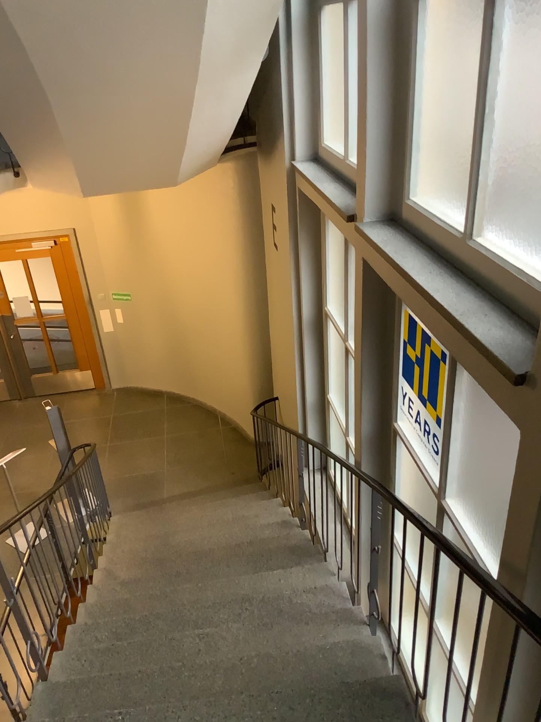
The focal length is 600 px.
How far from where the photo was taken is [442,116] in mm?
2445

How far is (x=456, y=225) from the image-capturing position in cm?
237

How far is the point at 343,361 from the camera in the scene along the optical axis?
3.39 meters

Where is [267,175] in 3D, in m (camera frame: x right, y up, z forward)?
(-0.01, 1.48, 4.97)

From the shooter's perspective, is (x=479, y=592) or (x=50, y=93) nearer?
(x=479, y=592)

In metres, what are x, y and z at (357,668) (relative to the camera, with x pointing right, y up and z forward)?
(0.39, -1.37, 2.60)

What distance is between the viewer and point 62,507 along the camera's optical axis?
3779 mm

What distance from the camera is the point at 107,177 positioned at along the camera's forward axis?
175 inches

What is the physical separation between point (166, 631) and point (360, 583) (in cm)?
108

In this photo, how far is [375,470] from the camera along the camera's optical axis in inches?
141

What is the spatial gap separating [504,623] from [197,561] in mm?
3090

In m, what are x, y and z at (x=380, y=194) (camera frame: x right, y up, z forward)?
(0.52, 0.75, 2.82)

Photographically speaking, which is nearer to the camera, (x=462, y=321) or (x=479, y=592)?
(x=479, y=592)

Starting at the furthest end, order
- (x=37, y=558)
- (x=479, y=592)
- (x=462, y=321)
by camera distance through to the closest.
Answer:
(x=37, y=558), (x=462, y=321), (x=479, y=592)

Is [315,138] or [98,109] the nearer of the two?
[98,109]

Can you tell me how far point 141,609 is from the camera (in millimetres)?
3520

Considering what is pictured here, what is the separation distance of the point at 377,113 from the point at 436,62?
0.33 m

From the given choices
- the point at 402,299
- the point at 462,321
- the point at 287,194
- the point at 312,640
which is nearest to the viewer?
the point at 462,321

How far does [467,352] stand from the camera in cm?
188

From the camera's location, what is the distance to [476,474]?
2.25 m

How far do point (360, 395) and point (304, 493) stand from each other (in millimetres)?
1368

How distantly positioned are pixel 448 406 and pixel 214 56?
2.03m

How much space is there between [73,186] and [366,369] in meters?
2.68
